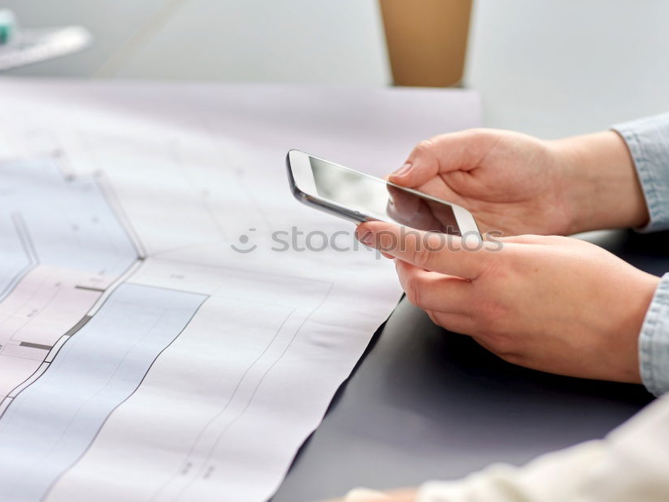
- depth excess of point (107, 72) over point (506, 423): 36.3 centimeters
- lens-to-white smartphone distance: 70.2 centimeters
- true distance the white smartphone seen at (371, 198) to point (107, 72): 36.9 centimeters
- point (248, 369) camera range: 64.7 centimeters
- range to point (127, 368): 65.0 centimeters
